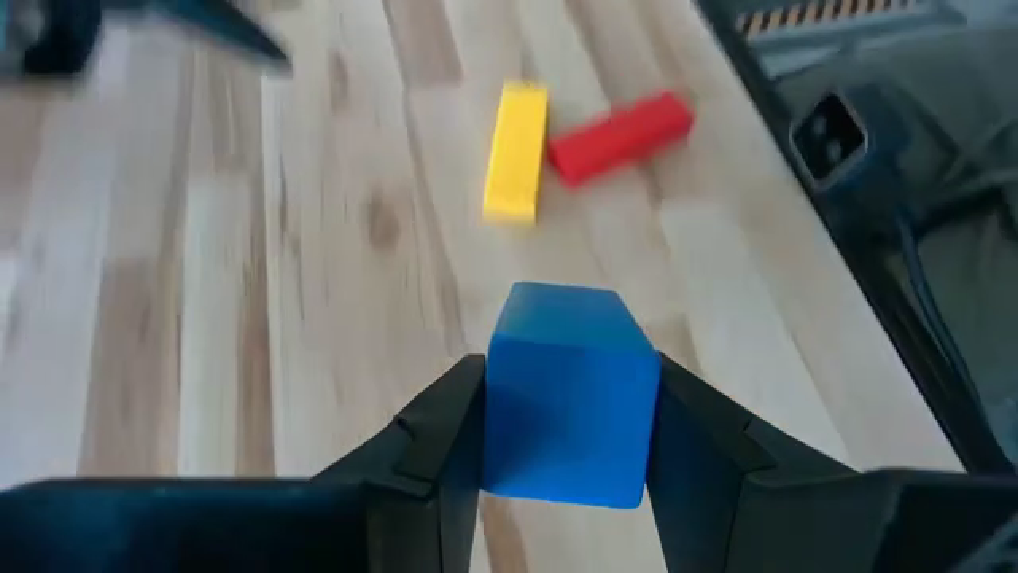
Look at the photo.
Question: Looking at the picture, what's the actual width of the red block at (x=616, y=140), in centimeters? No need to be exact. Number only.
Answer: 3

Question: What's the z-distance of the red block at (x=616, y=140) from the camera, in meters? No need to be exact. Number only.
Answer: 0.31

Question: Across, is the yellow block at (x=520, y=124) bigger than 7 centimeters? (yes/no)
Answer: No

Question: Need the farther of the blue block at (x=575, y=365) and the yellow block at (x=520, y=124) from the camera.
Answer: yellow block

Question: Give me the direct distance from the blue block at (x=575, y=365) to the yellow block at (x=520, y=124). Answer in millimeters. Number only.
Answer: 249

